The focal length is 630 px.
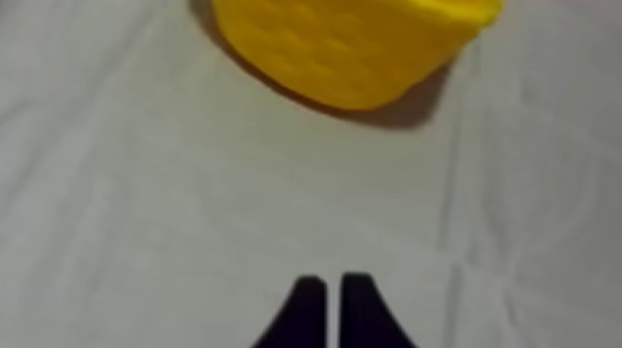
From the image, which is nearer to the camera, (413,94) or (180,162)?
(180,162)

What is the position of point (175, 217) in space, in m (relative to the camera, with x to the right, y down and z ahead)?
(-0.069, 0.022, 0.317)

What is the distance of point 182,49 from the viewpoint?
38.8 centimetres

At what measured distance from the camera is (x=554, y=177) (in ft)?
1.443

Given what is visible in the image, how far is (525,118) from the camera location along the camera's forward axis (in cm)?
46.7

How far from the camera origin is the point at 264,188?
347 mm

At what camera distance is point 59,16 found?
1.212 ft

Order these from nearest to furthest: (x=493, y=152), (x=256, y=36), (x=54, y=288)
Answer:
(x=54, y=288) → (x=256, y=36) → (x=493, y=152)

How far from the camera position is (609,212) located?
1.444 feet

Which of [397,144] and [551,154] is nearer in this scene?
[397,144]

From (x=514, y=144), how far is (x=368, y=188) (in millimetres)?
138

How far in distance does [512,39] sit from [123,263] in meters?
0.394

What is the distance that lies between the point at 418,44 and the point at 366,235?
0.361ft

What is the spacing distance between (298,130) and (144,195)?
10.7 centimetres

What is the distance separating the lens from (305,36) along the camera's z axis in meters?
0.349

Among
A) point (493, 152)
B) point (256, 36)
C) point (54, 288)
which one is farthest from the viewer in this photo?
point (493, 152)

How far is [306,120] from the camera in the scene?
1.271 feet

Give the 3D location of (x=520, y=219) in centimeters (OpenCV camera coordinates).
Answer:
(13.9, 3.0, 40.1)

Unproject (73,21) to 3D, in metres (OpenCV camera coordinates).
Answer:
(-0.151, -0.096, 0.371)

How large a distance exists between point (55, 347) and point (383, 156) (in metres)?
0.227

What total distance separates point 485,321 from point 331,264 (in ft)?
0.314

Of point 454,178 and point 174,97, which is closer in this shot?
point 174,97

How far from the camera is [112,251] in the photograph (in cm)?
29.4
